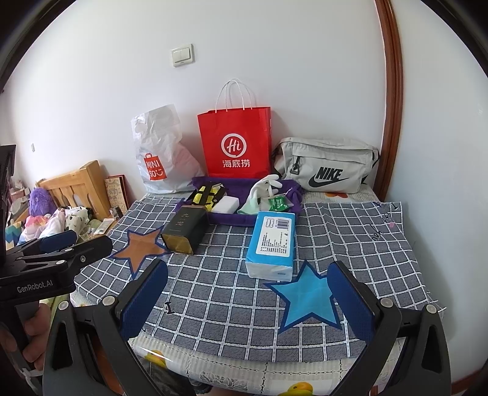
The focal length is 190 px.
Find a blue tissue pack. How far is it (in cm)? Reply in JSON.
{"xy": [271, 246], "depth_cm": 36.0}
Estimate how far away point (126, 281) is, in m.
0.356
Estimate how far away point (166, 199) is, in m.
0.638
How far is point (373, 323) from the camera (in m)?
0.054
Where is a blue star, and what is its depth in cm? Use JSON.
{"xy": [307, 296], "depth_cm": 31.4}
